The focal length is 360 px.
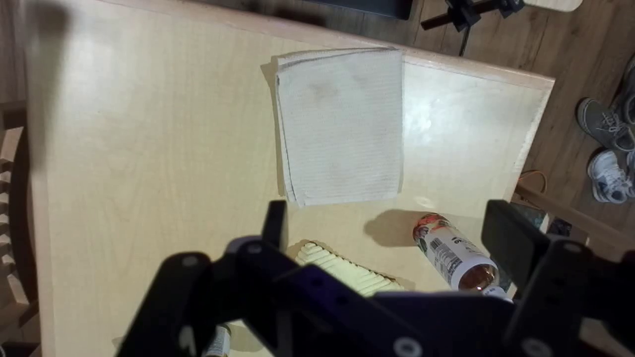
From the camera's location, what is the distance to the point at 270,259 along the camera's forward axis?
0.367 feet

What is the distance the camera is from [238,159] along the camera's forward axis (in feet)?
1.769

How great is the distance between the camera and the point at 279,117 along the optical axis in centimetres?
52.7

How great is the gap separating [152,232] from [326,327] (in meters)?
0.544

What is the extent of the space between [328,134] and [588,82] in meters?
1.365

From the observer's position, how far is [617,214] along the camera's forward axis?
1601 millimetres

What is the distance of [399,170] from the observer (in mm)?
571

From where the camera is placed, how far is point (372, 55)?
510 mm

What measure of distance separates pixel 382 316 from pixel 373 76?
0.481 meters

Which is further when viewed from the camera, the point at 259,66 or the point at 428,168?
the point at 428,168

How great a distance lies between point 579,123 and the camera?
4.645 feet

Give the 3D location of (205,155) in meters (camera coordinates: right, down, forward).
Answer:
(-0.164, -0.036, 0.531)

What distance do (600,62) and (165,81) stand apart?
1.580m

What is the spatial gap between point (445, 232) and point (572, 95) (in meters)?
1.224

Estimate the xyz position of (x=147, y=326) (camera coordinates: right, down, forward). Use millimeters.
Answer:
(-39, 34, 84)

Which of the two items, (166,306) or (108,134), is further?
(108,134)

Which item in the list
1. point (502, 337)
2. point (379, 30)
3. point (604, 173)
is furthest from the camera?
point (604, 173)

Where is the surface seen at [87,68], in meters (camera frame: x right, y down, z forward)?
(-0.301, -0.146, 0.476)

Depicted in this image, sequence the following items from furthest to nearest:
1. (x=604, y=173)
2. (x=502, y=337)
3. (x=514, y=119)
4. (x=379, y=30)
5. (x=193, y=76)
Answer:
1. (x=604, y=173)
2. (x=379, y=30)
3. (x=514, y=119)
4. (x=193, y=76)
5. (x=502, y=337)

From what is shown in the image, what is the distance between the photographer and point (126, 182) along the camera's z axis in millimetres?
528

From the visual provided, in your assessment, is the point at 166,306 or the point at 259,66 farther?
the point at 259,66

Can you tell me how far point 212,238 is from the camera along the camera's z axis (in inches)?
22.55

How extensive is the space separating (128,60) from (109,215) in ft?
0.747
